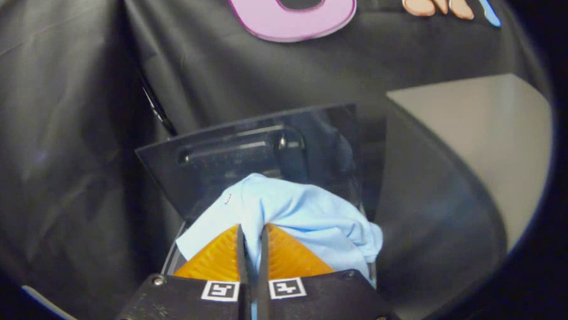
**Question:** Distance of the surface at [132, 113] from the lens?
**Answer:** 0.358 m

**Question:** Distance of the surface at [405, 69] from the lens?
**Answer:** 0.370 m

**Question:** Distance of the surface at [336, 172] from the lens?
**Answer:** 0.287 m

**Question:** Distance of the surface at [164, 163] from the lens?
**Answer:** 0.291 m

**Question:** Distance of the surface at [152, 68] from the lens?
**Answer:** 0.356 m

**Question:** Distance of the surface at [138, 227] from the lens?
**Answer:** 0.351 m

